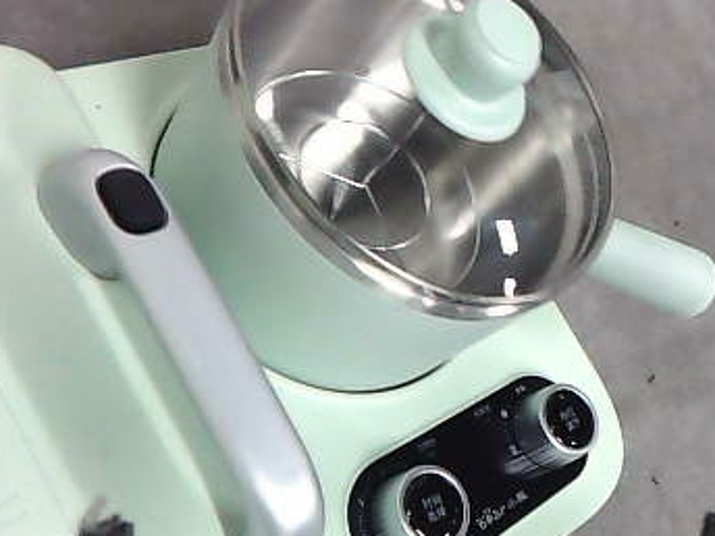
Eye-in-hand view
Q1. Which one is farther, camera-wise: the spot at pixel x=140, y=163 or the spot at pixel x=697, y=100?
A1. the spot at pixel x=697, y=100

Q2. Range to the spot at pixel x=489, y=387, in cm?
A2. around 40.8 cm

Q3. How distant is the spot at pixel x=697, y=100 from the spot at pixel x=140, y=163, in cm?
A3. around 45.8 cm

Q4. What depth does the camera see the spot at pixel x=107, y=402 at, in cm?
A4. around 29.3 cm

